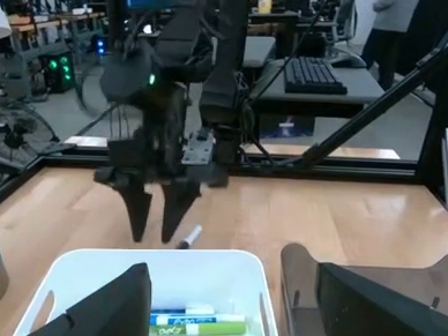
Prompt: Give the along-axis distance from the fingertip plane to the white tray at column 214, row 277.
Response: approximately 9.2in

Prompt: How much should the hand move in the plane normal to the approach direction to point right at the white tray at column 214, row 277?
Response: right: 0.3in and down: 5.3in

